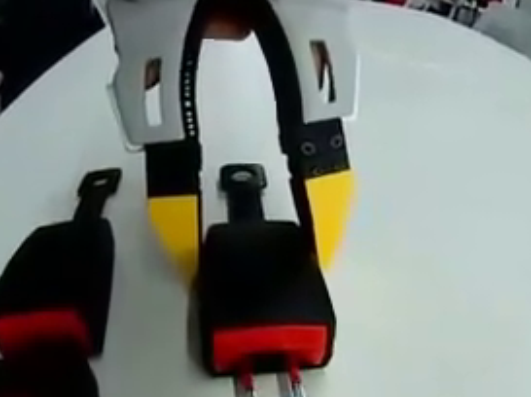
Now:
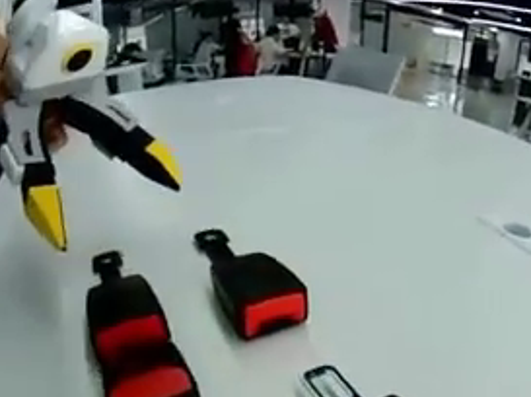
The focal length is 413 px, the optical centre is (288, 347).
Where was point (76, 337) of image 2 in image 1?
hidden
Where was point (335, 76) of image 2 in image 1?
[485, 31]
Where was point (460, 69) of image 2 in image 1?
out of view
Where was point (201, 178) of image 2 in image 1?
hidden
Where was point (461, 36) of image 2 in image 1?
out of view
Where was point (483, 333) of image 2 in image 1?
out of view
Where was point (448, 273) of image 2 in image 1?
out of view
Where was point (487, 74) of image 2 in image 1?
out of view
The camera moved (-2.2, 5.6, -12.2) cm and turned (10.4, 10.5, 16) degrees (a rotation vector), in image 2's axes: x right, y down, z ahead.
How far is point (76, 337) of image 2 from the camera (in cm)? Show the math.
In image 1: hidden, so can't triangulate
Depth by eye: about 27.4 cm
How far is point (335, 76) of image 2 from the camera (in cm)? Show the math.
In image 1: (485, 31)
Lens distortion: too large to triangulate
Depth by eye: about 144.9 cm
